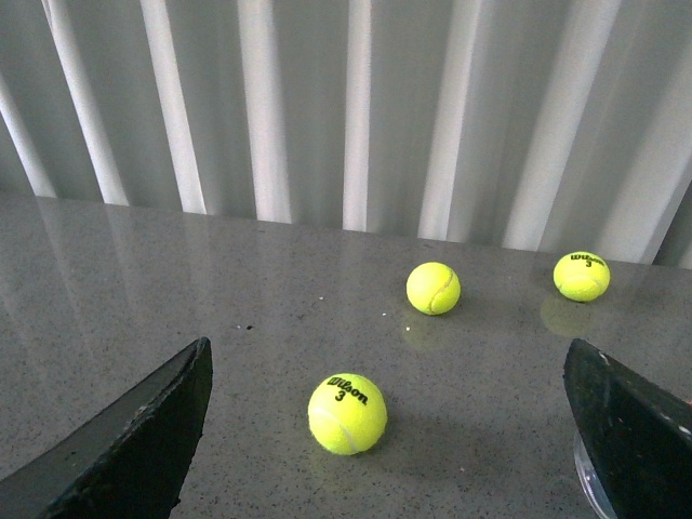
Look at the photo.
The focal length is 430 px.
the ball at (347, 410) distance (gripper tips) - 10.6 inches
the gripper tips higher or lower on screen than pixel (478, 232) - lower
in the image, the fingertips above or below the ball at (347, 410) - above
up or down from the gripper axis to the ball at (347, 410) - down
